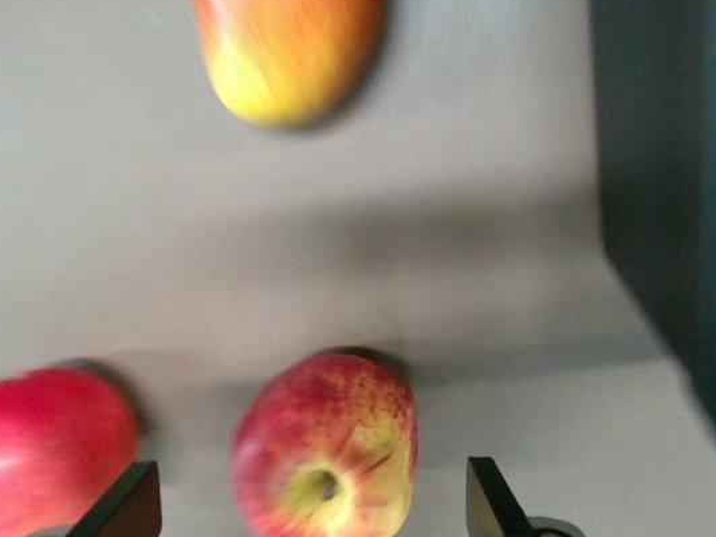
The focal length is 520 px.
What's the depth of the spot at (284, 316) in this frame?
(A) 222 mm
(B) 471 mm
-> A
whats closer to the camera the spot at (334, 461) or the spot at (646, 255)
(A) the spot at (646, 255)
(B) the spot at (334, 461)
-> A
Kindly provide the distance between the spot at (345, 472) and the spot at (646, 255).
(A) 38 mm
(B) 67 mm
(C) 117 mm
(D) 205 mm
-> C
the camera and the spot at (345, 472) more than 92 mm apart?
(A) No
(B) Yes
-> B
